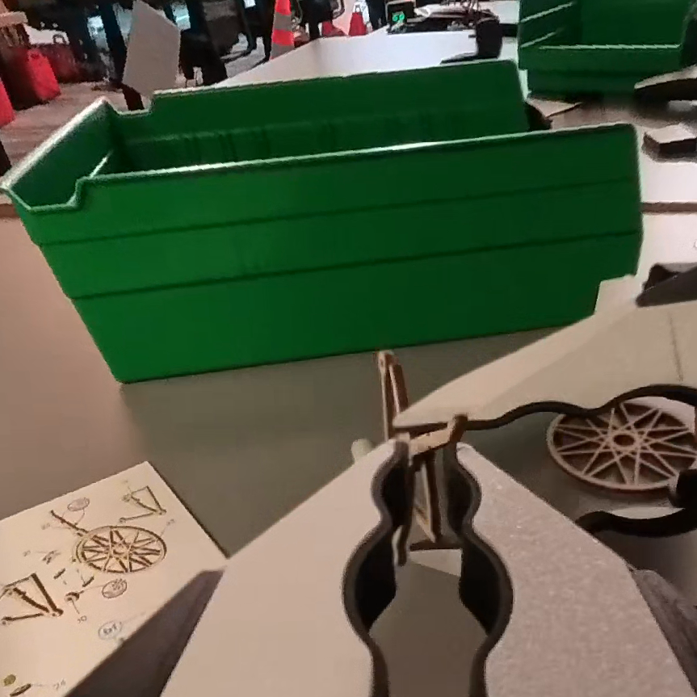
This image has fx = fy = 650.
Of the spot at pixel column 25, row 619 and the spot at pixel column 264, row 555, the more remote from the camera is the spot at pixel column 25, row 619.
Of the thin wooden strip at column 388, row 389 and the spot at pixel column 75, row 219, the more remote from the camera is the spot at pixel column 75, row 219.
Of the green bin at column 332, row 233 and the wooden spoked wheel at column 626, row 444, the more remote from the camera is the green bin.
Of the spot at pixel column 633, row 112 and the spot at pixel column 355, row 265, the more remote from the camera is the spot at pixel column 633, row 112.
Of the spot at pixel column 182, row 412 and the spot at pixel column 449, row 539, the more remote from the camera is the spot at pixel column 182, row 412.
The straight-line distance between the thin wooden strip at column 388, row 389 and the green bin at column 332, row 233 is 16.5 centimeters.
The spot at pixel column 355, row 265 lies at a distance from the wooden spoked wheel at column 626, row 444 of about 15.8 centimeters.
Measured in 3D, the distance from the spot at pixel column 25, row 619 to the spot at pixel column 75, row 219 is 17.5 centimeters.
